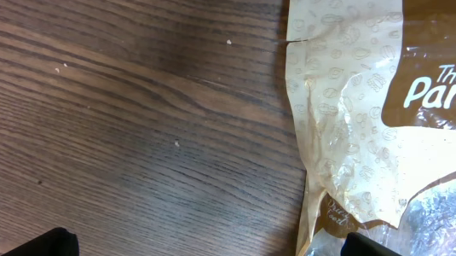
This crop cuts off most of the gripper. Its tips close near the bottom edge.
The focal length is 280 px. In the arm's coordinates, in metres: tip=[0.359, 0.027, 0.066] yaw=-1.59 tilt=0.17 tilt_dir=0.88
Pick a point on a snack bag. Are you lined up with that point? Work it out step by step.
Snack bag: pixel (382, 52)
Where the gripper would land: (222, 162)
Gap right in the image ≈ 0.065 m
Gap up in the image ≈ 0.063 m
Image right, in the arm's axes = (cos(yaw), sin(yaw)) = (cos(-1.59), sin(-1.59)) = (-0.019, -1.000)
Image up, in the arm's axes = (-sin(yaw), cos(yaw)) = (1.000, -0.019)
Move = gap right · image right + gap up · image up = 0.065 · (-0.019, -1.000) + 0.063 · (1.000, -0.019) = (0.062, -0.066) m
Target = tip + move = (0.359, 0.027) + (0.062, -0.066) = (0.421, -0.039) m
Distance to move = √(0.062² + (-0.066)²) = 0.091 m
Lined up (within 0.02 m)? 0.091 ≥ 0.02, so no
